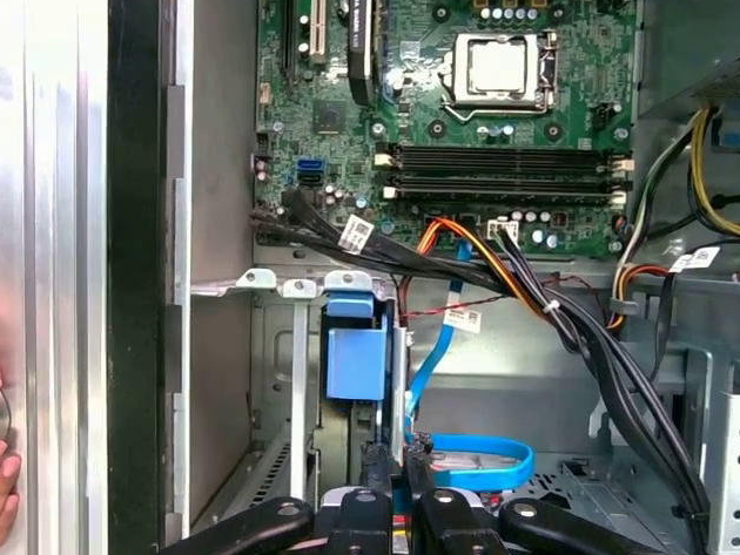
Looking through the camera, point <169, 86> is about 15.8 centimetres away.
From the lens, point <611, 185> is about 28.8 centimetres away.
In camera coordinates, point <677, 35> has a depth of 27.2 centimetres.
Of point <416, 523> and point <165, 174>, the camera is farther from point <165, 174>.
Looking through the camera, point <249, 15> is about 29.9 centimetres away.
The image puts point <601, 262> at a depth of 31.3 centimetres.
